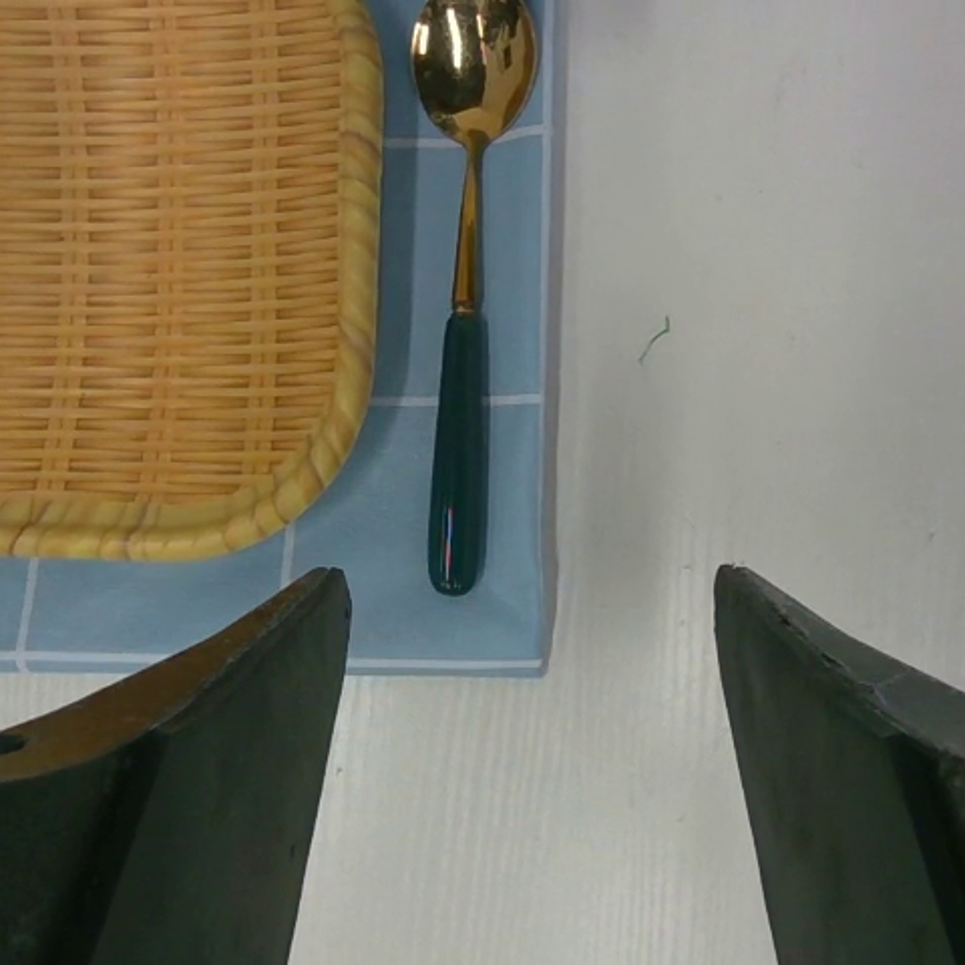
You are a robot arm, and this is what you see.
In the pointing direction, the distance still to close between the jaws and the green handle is 3.9 inches.
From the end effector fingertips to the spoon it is 6.7 inches.
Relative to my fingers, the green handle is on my left.
